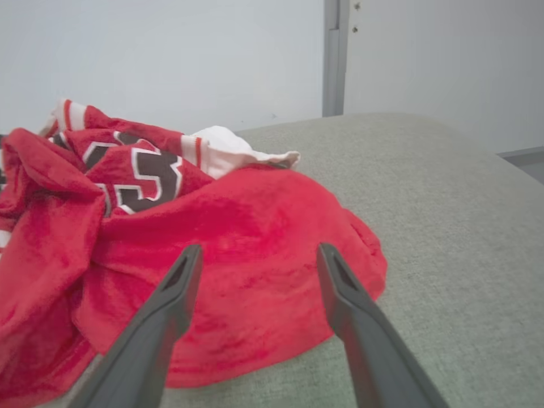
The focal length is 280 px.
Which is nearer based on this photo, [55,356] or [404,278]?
[55,356]

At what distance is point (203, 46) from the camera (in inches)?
18.85

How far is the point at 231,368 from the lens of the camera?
0.140 metres

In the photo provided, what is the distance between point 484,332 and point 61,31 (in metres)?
0.630

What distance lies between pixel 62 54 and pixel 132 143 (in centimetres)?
42.3

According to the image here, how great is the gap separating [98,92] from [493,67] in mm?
864

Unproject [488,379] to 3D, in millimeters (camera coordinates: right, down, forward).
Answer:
(105, 85, 138)

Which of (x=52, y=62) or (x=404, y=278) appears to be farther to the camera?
(x=52, y=62)

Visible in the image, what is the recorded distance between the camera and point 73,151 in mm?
177

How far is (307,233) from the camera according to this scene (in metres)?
0.186

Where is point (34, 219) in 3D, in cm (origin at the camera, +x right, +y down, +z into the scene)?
(-14.2, 0.9, 15.6)

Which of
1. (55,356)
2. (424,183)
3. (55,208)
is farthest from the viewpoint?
(424,183)

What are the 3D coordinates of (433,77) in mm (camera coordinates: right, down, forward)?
(371, -291, 660)

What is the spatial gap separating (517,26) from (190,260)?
2.912 feet

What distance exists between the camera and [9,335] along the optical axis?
4.50 inches

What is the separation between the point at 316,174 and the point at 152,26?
1.298 ft

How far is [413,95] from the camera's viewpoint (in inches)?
26.59

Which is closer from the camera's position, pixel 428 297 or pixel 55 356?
pixel 55 356

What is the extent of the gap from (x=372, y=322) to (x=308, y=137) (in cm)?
30.0

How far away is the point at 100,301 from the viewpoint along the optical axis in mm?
150

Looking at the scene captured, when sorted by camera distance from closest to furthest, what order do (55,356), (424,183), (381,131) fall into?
(55,356), (424,183), (381,131)

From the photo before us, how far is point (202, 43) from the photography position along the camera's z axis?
1.563ft

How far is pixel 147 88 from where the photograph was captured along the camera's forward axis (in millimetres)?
494
